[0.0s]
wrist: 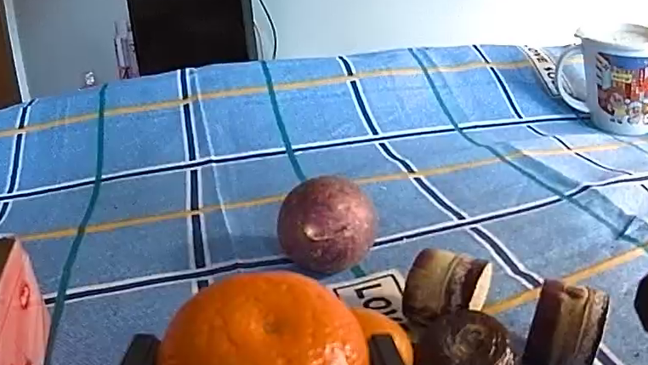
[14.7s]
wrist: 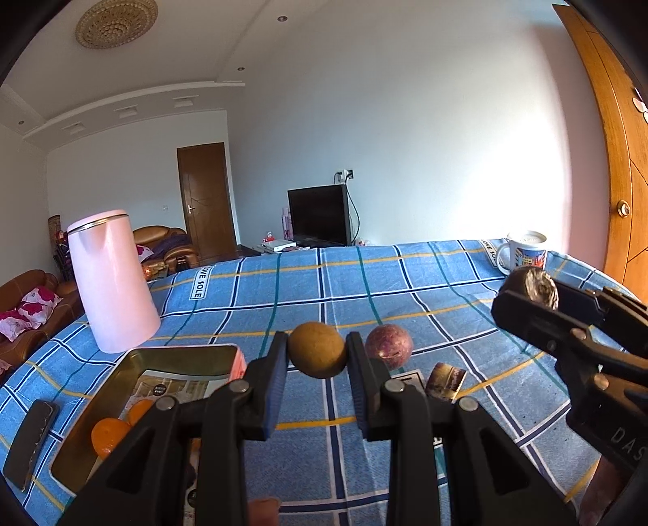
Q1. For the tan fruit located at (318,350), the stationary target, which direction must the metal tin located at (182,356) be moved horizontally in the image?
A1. Right

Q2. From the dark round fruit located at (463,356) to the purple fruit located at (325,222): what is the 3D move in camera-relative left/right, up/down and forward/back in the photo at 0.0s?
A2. Left by 4.1 cm, up by 4.6 cm, forward by 7.1 cm

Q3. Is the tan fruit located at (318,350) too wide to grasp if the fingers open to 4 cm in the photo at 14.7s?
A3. No

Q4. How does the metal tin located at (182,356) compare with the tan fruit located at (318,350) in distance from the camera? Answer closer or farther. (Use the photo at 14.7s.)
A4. Farther

